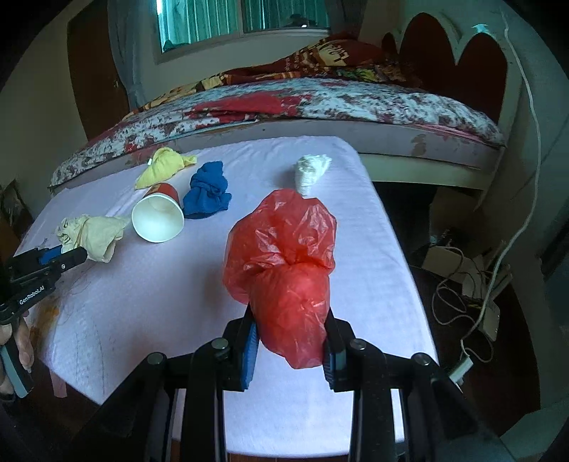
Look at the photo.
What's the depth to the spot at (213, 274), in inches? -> Its depth is about 8.8 in.
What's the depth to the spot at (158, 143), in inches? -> Its depth is about 19.5 in.
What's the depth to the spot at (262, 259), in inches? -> Its depth is about 4.1 in.
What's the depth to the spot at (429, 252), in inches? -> Its depth is about 25.4 in.
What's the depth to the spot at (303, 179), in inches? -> Its depth is about 10.9 in.
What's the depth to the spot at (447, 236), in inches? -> Its depth is about 29.2 in.
